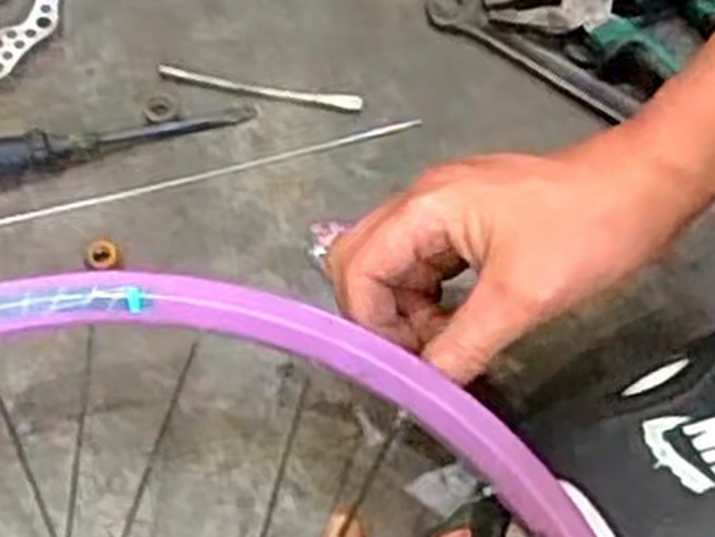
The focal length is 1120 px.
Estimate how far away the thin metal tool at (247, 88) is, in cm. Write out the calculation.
Opposite edges: (158, 73), (363, 106)
Actual span across the view: about 10.8 cm
Span in the image = sqrt((363 - 158)^2 + (106 - 73)^2) = 208 px
Depth = focal length * actual span / span in the image = 1120 * 10.8 / 208 = 58.2 cm
